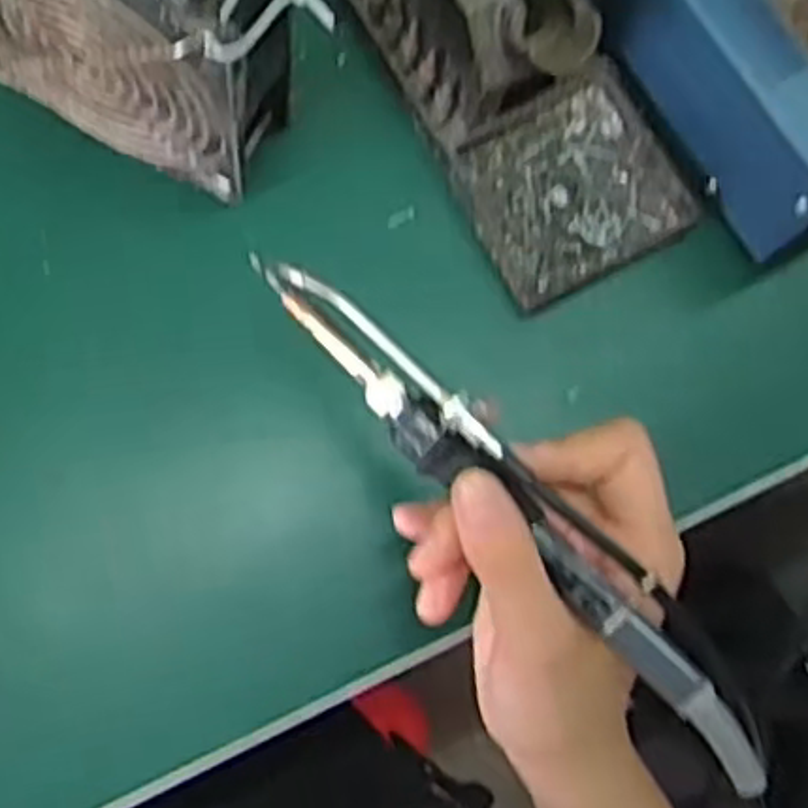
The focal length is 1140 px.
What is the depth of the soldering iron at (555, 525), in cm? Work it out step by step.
Edge pixels: (252, 252), (767, 774)
True size across the view ≈ 22.1 cm
Apparent size = √((767 − 252)² + (774 − 252)²) = 733 px
Depth = focal length × true size / apparent size = 1140 × 22.1 / 733 = 34.4 cm
